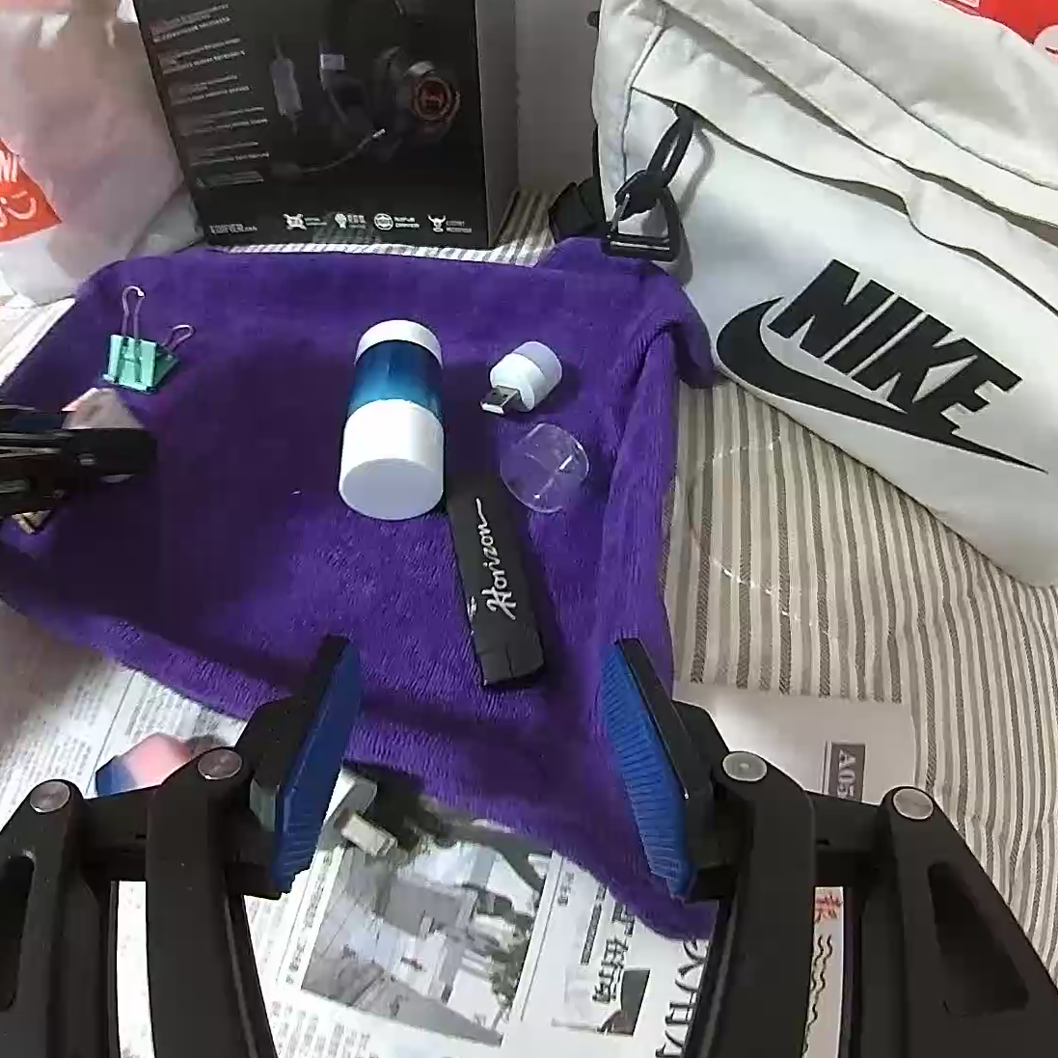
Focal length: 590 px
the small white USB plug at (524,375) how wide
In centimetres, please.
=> Approximately 2.4cm.
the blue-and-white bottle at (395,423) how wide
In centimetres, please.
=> Approximately 3.4cm.
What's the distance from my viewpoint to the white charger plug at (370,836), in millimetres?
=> Approximately 138mm.
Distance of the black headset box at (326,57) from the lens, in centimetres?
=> Approximately 24.3cm.
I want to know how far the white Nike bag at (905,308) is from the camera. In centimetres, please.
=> Approximately 15.6cm.
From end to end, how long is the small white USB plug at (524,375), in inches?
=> Approximately 1.4in.
